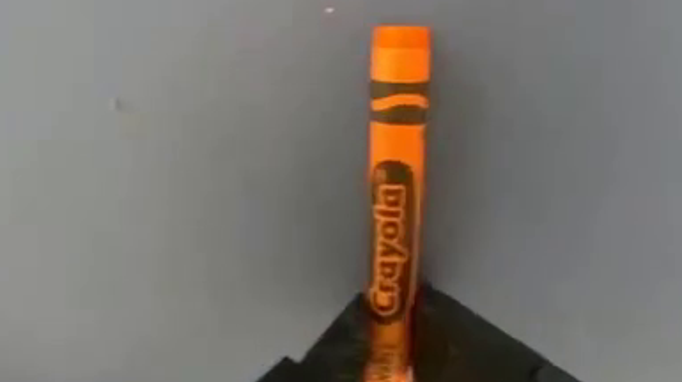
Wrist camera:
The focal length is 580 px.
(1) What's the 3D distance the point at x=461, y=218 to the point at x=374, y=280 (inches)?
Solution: 0.7 in
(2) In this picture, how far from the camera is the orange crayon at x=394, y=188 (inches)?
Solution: 3.4 in
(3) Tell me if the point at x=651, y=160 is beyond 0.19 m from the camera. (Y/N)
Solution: N
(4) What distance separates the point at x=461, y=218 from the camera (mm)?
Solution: 91 mm
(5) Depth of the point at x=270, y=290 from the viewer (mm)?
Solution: 95 mm
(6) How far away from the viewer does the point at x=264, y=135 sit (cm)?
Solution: 8.7 cm
